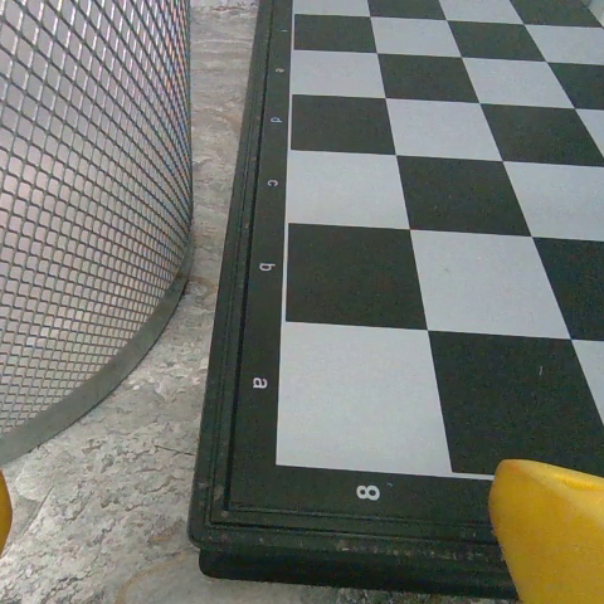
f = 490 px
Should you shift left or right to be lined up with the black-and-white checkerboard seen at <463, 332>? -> right
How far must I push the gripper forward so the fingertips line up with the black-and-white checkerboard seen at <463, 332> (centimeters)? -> approximately 5.1 centimeters
